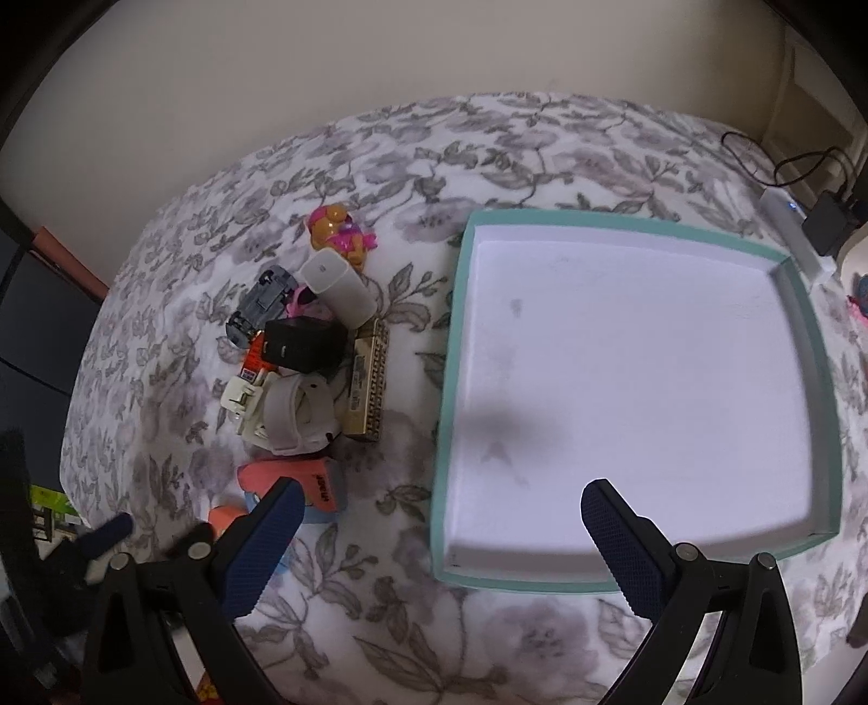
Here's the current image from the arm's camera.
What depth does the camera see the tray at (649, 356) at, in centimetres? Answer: 18.5 cm
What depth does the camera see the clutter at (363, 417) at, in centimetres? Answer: 19.4 cm
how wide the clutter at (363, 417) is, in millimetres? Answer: 23 mm
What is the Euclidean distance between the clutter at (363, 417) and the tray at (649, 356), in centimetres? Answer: 18.5 cm
